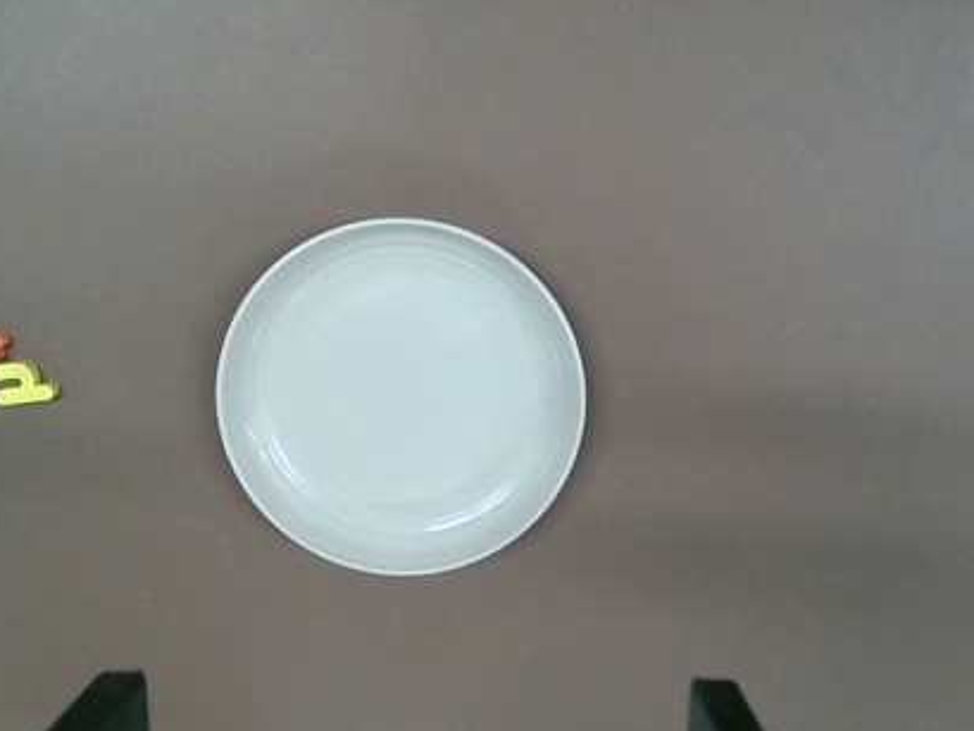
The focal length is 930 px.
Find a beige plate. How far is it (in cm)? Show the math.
Location: (401, 394)
Opposite edges: (215, 397), (587, 397)
Size in pixels = 587 − 215 = 372 px
Actual size ≈ 20.0 cm
Depth = focal length × actual size ÷ size in pixels = 930 × 20.0 ÷ 372 = 50.0 cm
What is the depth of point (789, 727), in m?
0.56
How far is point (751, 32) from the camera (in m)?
0.48
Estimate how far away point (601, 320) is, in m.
0.51
